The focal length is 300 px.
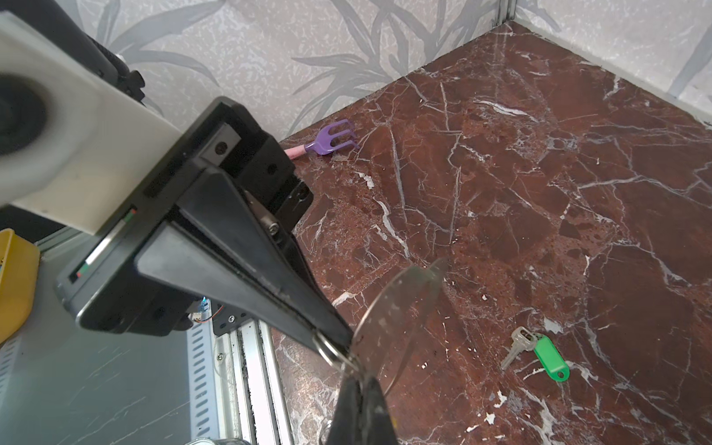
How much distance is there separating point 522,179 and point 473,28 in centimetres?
47.4

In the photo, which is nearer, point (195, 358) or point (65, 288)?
point (65, 288)

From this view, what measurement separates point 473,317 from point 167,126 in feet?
1.247

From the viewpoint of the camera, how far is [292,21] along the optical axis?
1.929ft

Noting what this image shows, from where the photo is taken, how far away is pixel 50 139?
76 mm

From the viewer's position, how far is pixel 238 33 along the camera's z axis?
56.8 centimetres

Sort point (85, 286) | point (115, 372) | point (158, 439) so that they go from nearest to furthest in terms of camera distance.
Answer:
point (85, 286)
point (158, 439)
point (115, 372)

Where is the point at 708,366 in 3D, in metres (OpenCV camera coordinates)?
(0.359, 0.136, 0.305)

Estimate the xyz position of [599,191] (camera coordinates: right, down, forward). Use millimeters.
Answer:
(348, -42, 427)

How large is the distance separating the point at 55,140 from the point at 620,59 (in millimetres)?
781

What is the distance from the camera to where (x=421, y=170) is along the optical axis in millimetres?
531

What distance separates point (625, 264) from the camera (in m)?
0.371

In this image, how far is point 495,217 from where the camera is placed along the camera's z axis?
44.8 cm

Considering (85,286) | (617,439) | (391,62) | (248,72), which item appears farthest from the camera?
(391,62)

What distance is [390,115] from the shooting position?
2.053ft

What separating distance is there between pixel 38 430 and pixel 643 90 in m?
1.085

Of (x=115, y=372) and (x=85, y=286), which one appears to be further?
(x=115, y=372)

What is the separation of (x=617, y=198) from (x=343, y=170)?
16.80 inches

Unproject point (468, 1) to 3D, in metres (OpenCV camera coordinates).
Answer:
(0.260, -0.479, 0.688)

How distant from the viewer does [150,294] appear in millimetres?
123

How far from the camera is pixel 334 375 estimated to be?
39.4 cm

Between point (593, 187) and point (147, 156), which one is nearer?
point (147, 156)

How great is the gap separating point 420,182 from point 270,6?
1.365ft
